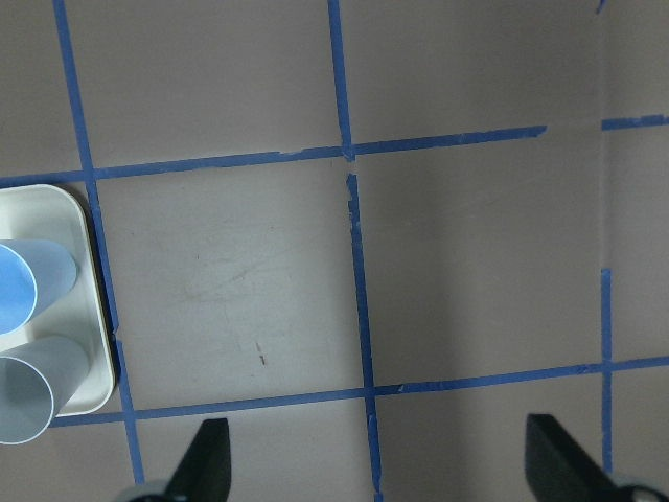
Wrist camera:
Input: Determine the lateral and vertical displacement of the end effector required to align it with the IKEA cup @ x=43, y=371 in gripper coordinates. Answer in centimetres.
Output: 25 cm to the left / 6 cm down
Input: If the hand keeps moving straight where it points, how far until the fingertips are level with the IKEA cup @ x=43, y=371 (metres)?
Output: About 0.22 m
